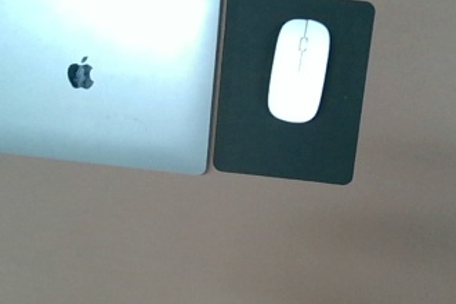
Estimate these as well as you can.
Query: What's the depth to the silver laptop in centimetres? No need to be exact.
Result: 61 cm
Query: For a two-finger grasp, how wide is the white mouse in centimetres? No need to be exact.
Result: 6 cm
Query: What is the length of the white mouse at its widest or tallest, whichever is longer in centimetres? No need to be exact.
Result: 11 cm
